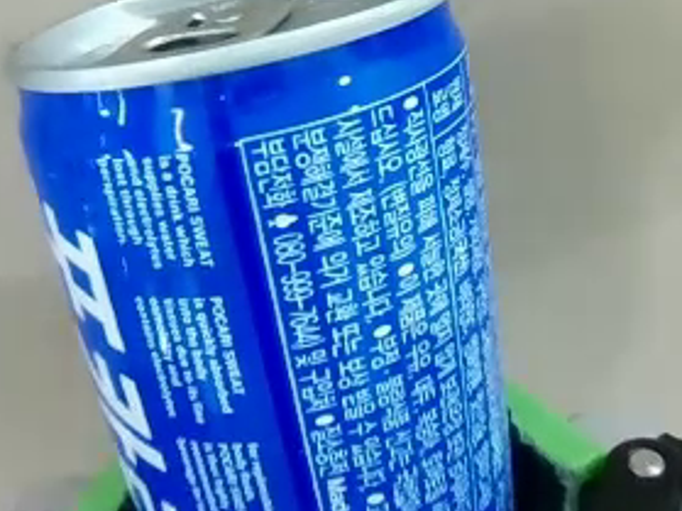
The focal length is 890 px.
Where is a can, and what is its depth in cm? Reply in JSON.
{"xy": [255, 143], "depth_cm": 8.3}
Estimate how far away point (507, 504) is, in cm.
10.7
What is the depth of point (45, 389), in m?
0.18
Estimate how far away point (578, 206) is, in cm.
17.8
